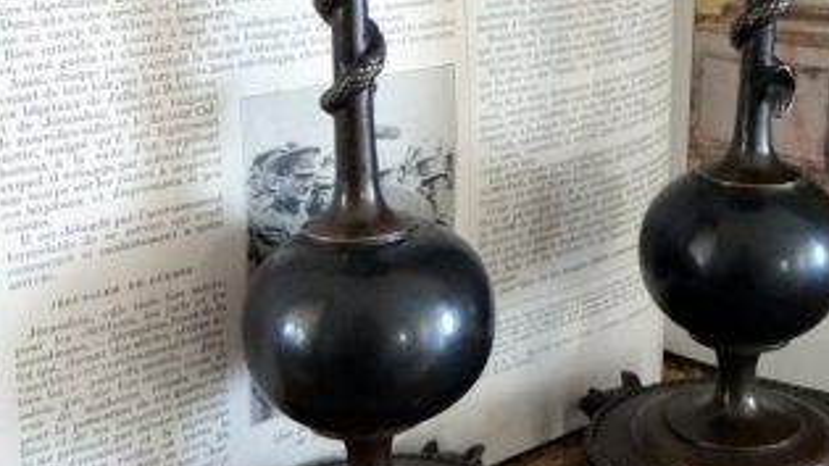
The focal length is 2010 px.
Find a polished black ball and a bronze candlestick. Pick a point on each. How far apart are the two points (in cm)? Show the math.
Polished black ball: pixel (369, 330), depth ≈ 39.3 cm
Bronze candlestick: pixel (356, 259), depth ≈ 40.0 cm
Offset in the image plane ≈ 1.4 cm
Depth offset = 40.0 - 39.3 = 0.7 cm
Straight-line distance = √(offset in the image plane² + depth offset²) = √(1.4² + 0.7²) = 1.6 cm
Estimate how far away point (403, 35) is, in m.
0.45
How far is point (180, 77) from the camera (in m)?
0.42
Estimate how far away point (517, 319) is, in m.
0.49
